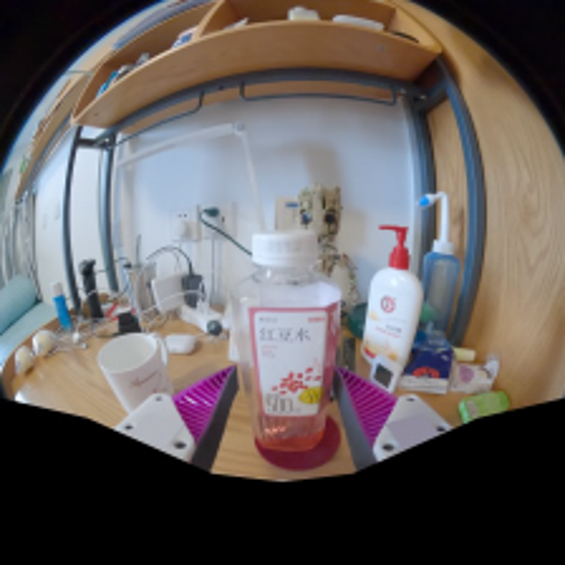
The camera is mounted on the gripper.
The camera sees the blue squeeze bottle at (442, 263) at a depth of 0.265 meters.
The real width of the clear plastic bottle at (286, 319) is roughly 0.061 meters.
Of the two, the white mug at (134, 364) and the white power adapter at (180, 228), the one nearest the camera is the white mug.
